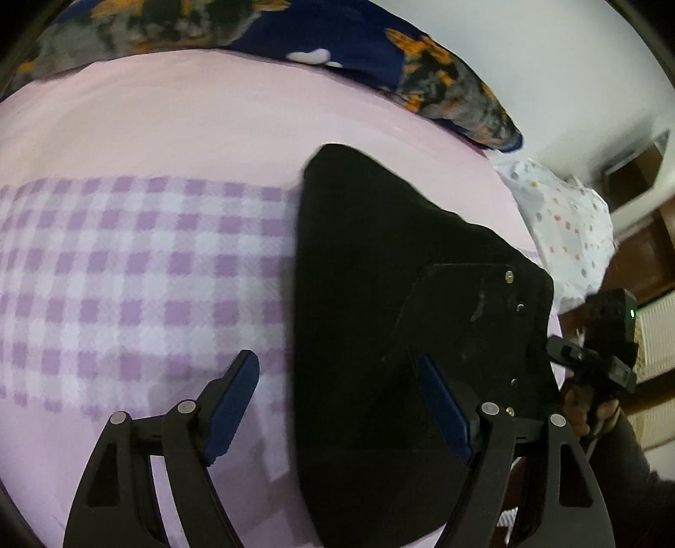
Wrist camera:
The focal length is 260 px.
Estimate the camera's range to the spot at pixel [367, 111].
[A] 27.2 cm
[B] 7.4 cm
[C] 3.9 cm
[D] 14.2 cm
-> A
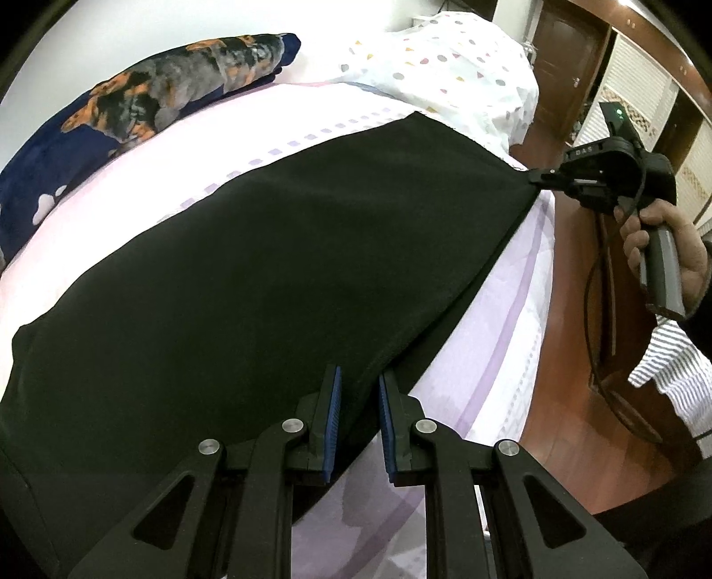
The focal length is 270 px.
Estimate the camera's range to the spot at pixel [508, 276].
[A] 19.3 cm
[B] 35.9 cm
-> A
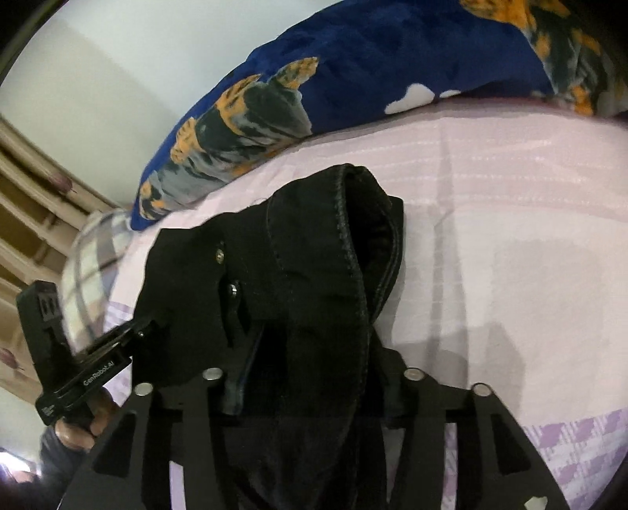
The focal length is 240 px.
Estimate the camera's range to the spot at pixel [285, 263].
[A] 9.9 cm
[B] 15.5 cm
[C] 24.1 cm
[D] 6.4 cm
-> A
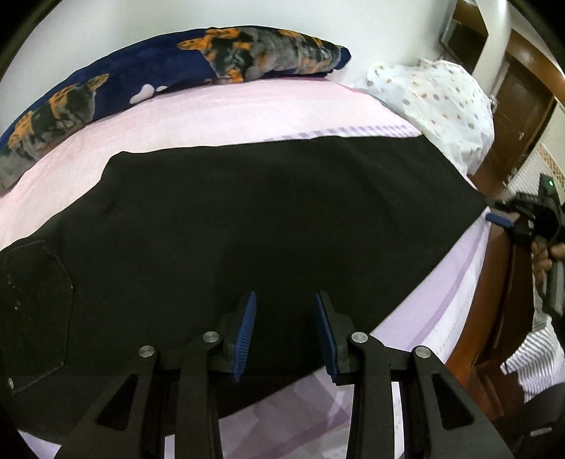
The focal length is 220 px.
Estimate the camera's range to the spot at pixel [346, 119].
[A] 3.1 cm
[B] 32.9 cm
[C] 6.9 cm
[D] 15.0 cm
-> B
